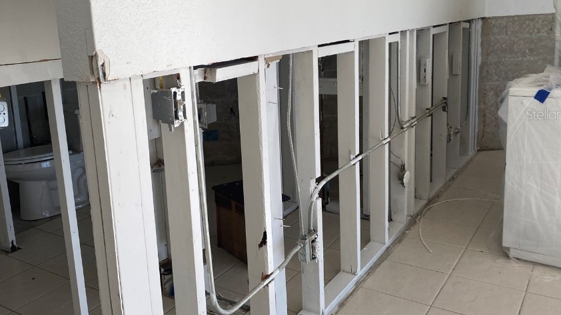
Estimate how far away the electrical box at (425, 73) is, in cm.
343.3
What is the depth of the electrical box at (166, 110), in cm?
146.2
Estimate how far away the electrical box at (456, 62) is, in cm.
410.7
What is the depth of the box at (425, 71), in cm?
343.3
